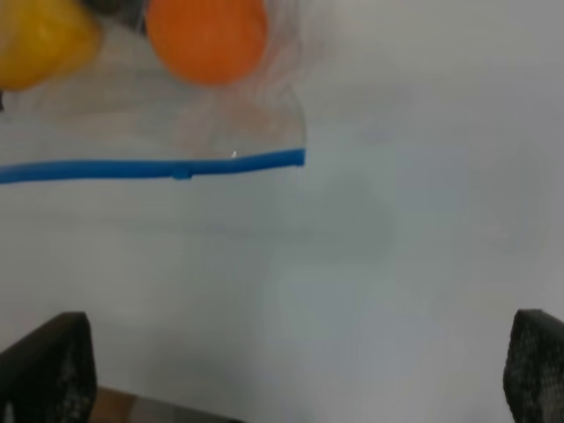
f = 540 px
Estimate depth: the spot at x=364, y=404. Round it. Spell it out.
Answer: thirty-seven centimetres
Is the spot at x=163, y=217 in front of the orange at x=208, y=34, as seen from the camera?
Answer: nope
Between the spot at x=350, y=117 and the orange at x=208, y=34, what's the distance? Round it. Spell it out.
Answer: eleven centimetres
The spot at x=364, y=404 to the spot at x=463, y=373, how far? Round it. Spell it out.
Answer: seven centimetres
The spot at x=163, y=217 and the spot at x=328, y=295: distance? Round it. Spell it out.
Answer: fourteen centimetres
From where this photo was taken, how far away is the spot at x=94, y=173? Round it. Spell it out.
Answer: forty-three centimetres
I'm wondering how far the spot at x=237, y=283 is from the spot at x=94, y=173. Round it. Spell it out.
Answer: fifteen centimetres
